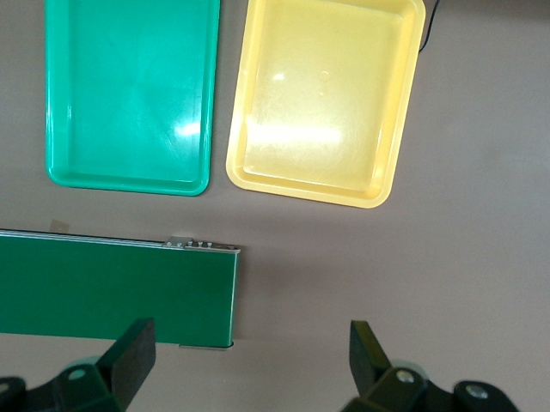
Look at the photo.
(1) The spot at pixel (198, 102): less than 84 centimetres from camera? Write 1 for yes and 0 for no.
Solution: 1
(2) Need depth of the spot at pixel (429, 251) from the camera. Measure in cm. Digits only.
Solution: 57.4
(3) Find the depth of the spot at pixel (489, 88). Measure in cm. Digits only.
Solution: 54.2
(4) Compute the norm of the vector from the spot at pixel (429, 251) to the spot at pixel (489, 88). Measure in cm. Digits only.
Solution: 28.8
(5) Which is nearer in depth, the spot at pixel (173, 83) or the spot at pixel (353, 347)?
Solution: spot at pixel (353, 347)
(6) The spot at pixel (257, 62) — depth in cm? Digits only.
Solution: 52.3
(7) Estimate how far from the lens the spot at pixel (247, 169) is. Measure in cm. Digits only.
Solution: 54.5
